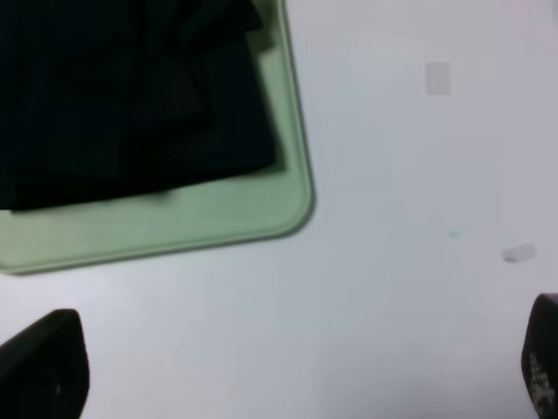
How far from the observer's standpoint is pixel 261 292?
41.9cm

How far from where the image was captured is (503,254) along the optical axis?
1.413ft

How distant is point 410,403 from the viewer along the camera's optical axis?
406mm

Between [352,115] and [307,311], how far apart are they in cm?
16.7

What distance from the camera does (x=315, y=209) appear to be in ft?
1.421

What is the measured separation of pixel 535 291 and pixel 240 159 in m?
0.257

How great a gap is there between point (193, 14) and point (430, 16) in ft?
0.695

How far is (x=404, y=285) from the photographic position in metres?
0.423

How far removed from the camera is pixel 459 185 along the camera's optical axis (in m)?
0.440

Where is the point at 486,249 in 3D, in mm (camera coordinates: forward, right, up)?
(431, 168, -34)

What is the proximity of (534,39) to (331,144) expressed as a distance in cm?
20.3

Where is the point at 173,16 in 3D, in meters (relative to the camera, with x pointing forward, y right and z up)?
(0.385, -0.076, 0.137)

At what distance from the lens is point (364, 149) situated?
1.456ft

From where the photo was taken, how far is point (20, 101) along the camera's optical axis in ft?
1.280

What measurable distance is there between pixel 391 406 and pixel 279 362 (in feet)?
0.298

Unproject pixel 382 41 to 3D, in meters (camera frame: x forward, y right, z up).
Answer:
(0.463, 0.090, 0.143)

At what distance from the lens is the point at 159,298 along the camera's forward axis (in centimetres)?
41.5

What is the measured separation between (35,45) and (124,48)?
67 millimetres
